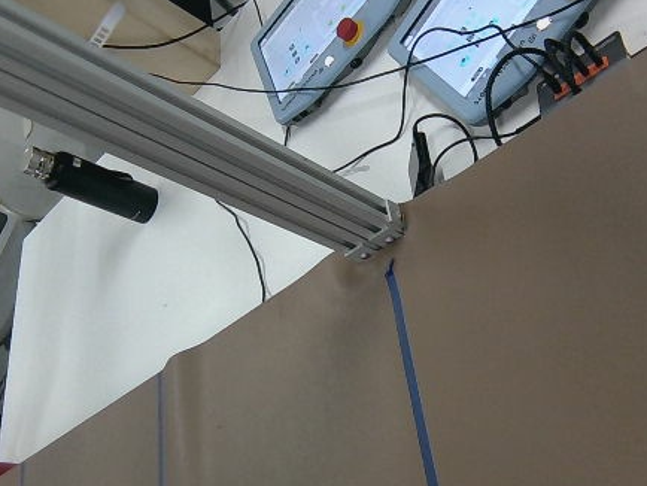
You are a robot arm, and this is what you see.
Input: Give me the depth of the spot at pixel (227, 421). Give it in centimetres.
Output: 76.6 cm.
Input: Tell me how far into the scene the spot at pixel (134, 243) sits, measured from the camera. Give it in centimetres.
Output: 131.7 cm.
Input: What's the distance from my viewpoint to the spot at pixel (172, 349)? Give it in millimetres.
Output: 1102 mm.
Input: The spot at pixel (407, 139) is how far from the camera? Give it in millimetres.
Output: 849 mm.
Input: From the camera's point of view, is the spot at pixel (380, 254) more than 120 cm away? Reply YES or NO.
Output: NO.
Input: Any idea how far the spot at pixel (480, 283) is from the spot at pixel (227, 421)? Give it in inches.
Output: 13.8 in.
